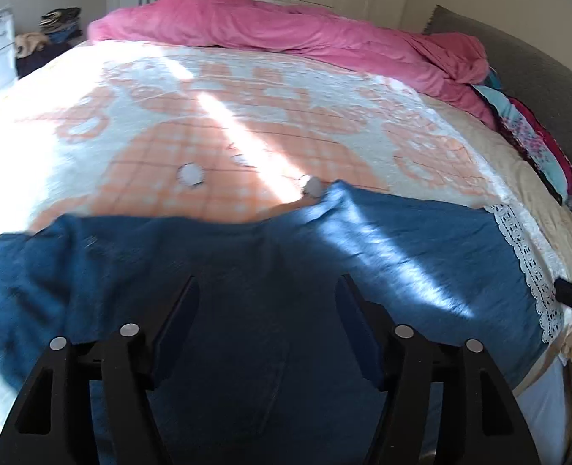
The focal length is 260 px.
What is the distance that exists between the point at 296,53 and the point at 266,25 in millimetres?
130

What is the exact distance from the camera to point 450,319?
6.59 inches

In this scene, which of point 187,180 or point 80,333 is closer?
point 80,333

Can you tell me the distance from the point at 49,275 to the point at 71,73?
1.887ft

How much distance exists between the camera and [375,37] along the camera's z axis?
0.71m

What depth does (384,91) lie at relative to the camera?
55.0 cm

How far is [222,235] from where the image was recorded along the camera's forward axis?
0.17 meters

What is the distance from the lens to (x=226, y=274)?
147 mm

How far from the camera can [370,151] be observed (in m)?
0.32

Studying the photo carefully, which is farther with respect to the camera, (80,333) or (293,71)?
(293,71)

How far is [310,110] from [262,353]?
0.34m

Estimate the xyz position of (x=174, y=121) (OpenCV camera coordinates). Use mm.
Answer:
(-133, -134, 273)

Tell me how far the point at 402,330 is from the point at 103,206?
22.0 centimetres

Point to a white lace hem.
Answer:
(519, 251)

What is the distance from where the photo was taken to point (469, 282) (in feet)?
0.63

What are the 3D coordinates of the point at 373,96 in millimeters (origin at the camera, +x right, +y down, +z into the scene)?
(200, -296, 496)

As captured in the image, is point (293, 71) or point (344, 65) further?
point (344, 65)

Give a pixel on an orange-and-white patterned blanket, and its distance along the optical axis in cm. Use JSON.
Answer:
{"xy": [224, 124], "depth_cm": 28.8}

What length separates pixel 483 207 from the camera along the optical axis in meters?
0.29

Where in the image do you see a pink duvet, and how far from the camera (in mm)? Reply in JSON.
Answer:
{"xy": [287, 31], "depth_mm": 604}
